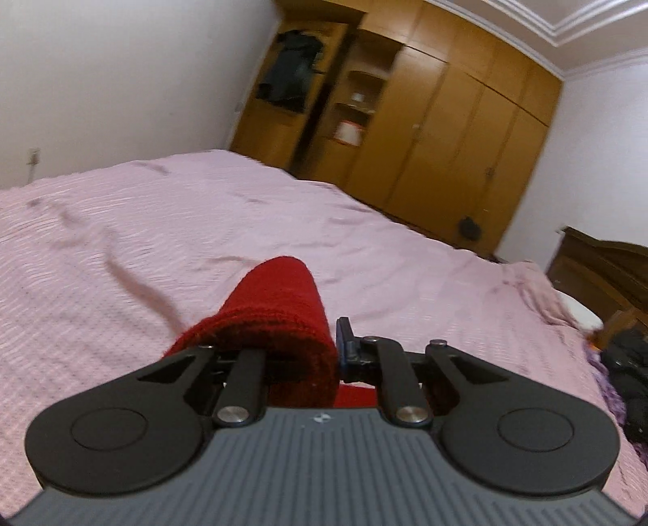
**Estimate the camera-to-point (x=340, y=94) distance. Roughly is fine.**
2.9 m

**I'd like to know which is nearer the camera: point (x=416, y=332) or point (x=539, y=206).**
Point (x=416, y=332)

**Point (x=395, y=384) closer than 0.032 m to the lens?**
No

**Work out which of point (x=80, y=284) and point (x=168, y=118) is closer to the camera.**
Point (x=80, y=284)

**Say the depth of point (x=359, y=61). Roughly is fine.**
2.7 m

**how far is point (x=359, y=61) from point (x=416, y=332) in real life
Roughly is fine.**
3.1 m

